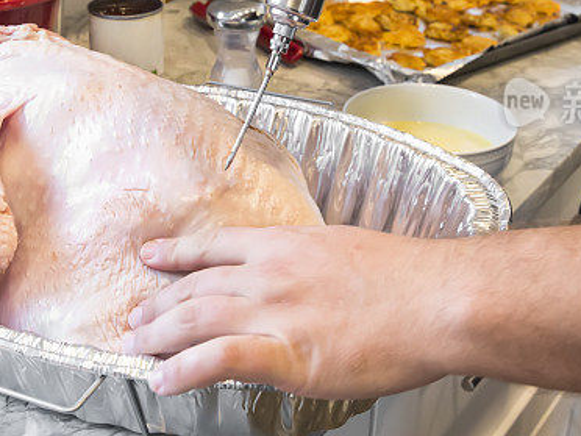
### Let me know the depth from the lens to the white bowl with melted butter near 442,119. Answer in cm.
109.4 cm or so.

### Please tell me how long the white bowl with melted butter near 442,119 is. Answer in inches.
It comes to about 5.7 in.

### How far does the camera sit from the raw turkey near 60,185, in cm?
The depth is 78.0 cm.

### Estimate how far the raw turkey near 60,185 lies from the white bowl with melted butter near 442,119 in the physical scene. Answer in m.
Just about 0.435 m.

